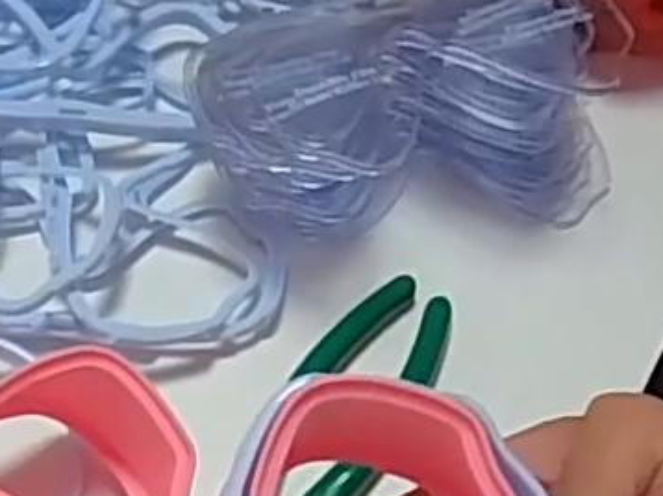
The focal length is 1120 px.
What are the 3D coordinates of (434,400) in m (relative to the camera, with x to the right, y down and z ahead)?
(0.024, 0.036, 0.264)

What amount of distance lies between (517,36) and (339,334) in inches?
4.94

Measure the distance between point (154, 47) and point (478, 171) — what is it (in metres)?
0.162

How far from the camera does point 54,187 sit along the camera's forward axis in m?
0.427

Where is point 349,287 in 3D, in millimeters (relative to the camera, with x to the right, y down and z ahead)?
(7, 15, 429)

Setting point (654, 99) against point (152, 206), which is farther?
point (654, 99)

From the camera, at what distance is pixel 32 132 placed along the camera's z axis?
1.485ft

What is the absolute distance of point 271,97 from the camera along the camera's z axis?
383 mm

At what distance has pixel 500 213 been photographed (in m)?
0.448

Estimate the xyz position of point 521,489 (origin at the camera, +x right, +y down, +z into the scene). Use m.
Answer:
(0.044, 0.056, 0.263)

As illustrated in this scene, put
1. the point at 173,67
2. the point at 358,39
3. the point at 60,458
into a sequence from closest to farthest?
the point at 60,458 → the point at 358,39 → the point at 173,67

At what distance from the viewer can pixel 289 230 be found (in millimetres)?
436

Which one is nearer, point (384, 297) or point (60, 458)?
point (60, 458)

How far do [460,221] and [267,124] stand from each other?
0.104 m

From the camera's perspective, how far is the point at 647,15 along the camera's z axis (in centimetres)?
48.7

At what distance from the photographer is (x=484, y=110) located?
1.370 feet

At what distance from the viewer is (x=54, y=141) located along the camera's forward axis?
456 millimetres

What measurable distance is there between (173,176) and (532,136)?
0.143 metres

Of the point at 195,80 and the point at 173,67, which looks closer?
the point at 195,80

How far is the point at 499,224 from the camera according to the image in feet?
1.467

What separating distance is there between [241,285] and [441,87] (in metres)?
0.104

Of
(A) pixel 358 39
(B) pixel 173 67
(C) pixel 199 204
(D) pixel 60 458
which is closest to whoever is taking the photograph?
(D) pixel 60 458

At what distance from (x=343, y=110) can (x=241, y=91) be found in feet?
0.119
